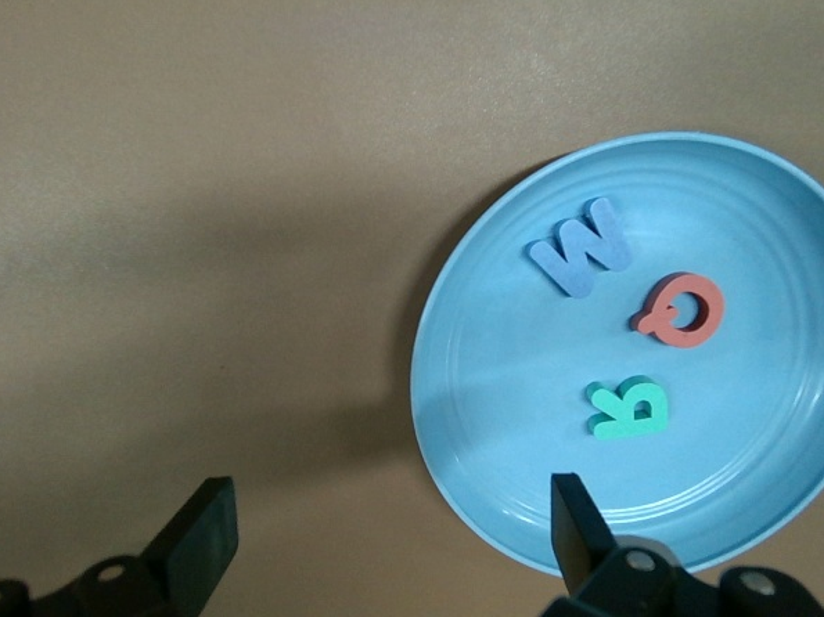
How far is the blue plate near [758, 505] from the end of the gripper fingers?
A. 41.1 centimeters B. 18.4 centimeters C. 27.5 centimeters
B.
